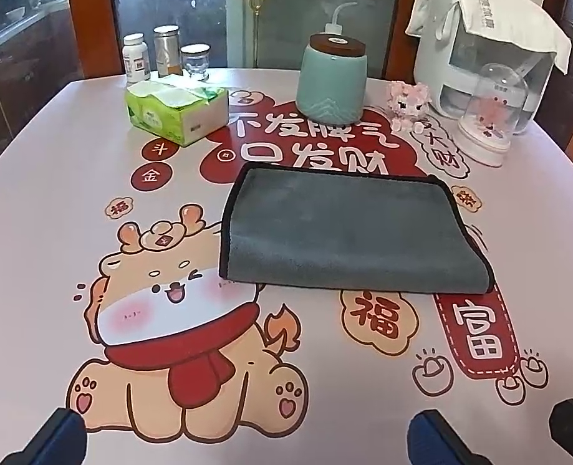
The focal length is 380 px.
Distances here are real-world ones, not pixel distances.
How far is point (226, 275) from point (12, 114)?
1509mm

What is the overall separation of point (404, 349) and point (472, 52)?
0.589 m

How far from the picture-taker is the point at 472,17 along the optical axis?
21.00 inches

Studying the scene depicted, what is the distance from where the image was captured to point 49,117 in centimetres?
62.5

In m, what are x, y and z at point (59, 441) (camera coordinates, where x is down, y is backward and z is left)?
(0.054, -0.078, 0.060)

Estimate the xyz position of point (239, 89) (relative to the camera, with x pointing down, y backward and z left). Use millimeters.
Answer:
(-278, -701, 83)

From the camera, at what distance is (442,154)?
60.3 cm

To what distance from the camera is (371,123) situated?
643 millimetres

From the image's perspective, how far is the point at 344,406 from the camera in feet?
0.966

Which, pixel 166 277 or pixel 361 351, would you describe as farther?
pixel 166 277

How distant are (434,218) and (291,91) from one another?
15.42 inches

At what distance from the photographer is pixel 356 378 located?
314 mm

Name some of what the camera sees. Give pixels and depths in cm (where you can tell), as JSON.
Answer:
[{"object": "white appliance", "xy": [482, 44], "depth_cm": 60.3}, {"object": "teal canister", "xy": [330, 81], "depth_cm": 56.2}, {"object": "green tissue pack", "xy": [176, 110], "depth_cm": 50.5}, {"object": "grey towel", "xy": [345, 234], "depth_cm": 41.9}, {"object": "glass dome ornament", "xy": [495, 116]}, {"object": "pink toy", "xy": [411, 103], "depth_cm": 60.6}]

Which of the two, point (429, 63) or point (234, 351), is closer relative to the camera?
point (234, 351)

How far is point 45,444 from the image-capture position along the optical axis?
72 mm

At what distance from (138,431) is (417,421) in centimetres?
24.7

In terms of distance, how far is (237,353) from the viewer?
0.321m

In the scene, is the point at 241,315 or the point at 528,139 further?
the point at 528,139
